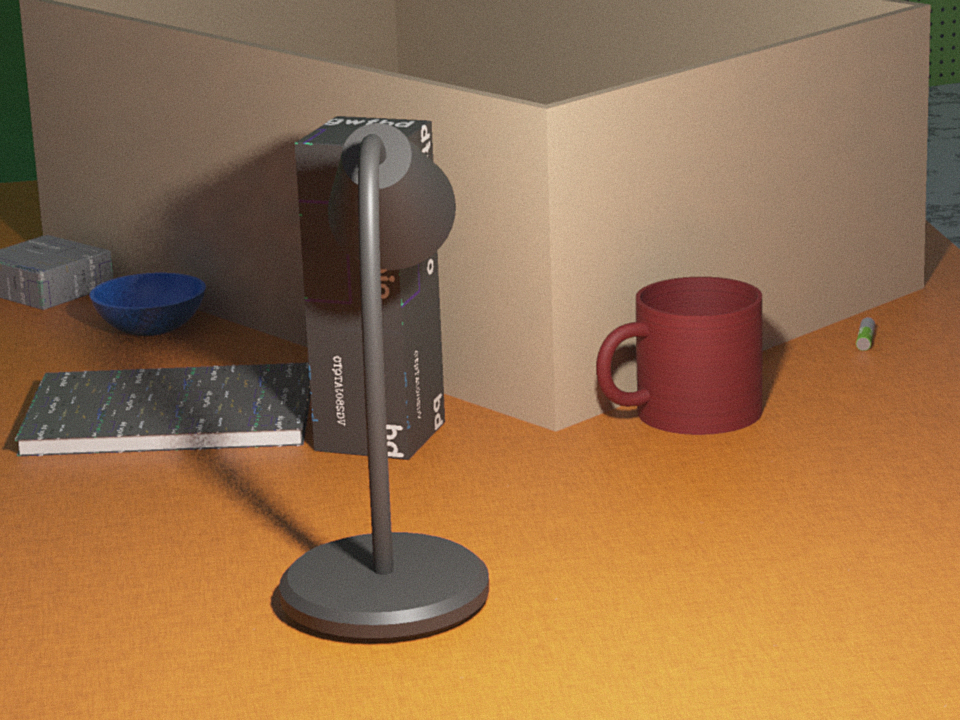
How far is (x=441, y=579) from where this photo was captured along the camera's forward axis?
4.584 ft

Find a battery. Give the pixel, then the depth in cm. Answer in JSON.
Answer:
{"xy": [865, 334], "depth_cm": 178.2}

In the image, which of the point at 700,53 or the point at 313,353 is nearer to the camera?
the point at 313,353

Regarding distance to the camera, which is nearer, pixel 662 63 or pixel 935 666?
pixel 935 666

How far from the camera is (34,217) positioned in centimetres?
218.7

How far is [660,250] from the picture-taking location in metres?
1.687

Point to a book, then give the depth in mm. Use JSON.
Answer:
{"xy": [167, 410], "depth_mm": 1685}

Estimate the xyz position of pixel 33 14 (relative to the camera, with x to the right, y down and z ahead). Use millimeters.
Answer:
(-357, -276, 1987)

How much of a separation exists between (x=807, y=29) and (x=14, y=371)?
0.656 metres

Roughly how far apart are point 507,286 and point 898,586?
1.222ft

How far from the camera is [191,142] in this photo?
187.4 cm

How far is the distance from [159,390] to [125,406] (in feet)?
0.116

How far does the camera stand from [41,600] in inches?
56.44

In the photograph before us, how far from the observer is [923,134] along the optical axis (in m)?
1.866

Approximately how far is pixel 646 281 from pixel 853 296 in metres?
0.234

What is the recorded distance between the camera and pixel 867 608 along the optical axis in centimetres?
138.3

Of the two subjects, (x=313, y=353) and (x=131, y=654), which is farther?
(x=313, y=353)

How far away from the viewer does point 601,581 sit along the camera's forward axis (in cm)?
142.9

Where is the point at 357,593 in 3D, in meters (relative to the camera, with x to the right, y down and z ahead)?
(-0.068, 0.130, 1.384)
